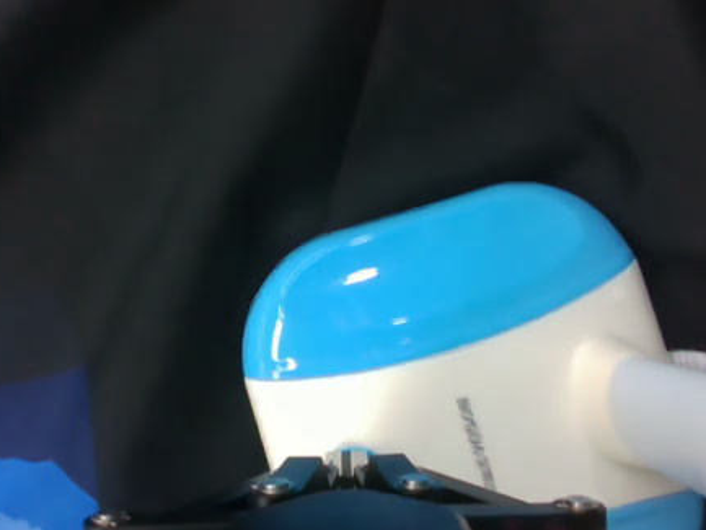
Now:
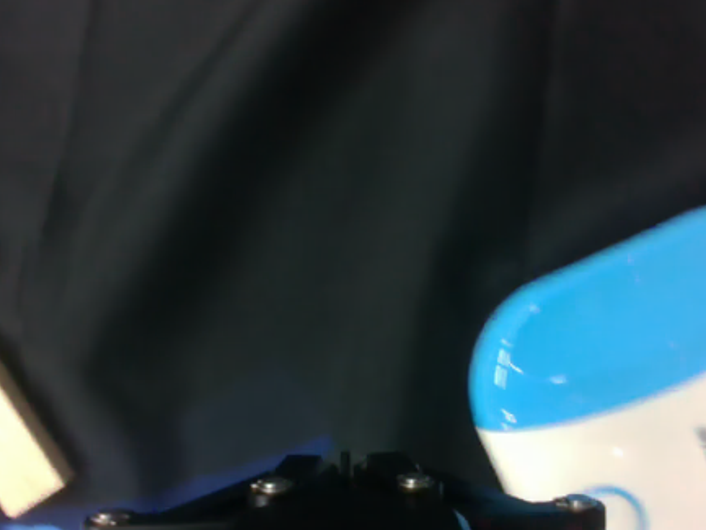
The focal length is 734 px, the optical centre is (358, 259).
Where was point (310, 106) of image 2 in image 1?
[122, 18]
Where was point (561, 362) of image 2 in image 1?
[340, 315]
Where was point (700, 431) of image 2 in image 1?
[461, 401]
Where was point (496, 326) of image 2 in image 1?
[281, 272]
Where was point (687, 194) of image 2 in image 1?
[497, 169]
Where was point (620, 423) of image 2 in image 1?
[385, 382]
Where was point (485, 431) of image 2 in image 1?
[252, 379]
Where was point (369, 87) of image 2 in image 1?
[188, 9]
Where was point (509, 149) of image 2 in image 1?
[325, 96]
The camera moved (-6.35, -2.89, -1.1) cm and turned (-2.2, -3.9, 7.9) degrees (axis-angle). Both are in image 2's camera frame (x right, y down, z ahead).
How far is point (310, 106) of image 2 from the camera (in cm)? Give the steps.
Match in image 1: (122, 18)
Lens distortion: small
With the camera's turn undone = (122, 18) rotated by (2.2, 3.9, -7.9) degrees = (141, 23)
Shift in x = 141 − 310 = -169 px
Pixels from centre = 141 − 358 = -217 px
Depth = (focal length × move right − pixels from centre × move ahead) / shift = (734 × (-6.35) − (-217) × (-1.1)) / (-169) = (-4660.9 − 238.7) / (-169) = -4899.6 / (-169) = 29.0 cm
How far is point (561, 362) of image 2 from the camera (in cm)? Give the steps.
Match in image 1: (340, 315)
Lens distortion: small
With the camera's turn undone = (340, 315) rotated by (2.2, 3.9, -7.9) degrees = (396, 285)
Shift in x = 396 − 561 = -165 px
Pixels from centre = 396 − 358 = 38 px
Depth = (focal length × move right − pixels from centre × move ahead) / shift = (734 × (-6.35) − 38 × (-1.1)) / (-165) = (-4660.9 − (-41.8)) / (-165) = -4619.1 / (-165) = 28.0 cm
